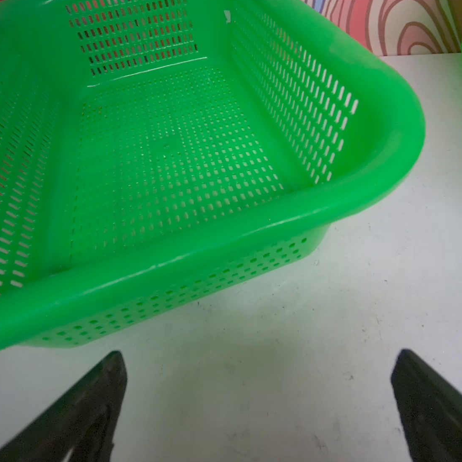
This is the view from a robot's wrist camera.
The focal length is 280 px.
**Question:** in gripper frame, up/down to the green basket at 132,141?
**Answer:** up by 1.8 cm

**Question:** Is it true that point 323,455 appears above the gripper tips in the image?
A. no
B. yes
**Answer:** A.

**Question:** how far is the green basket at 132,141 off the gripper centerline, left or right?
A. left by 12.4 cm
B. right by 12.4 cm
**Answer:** A.

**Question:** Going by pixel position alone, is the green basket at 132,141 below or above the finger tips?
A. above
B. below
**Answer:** A.

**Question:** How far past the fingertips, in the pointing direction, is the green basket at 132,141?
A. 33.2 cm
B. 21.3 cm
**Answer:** B.

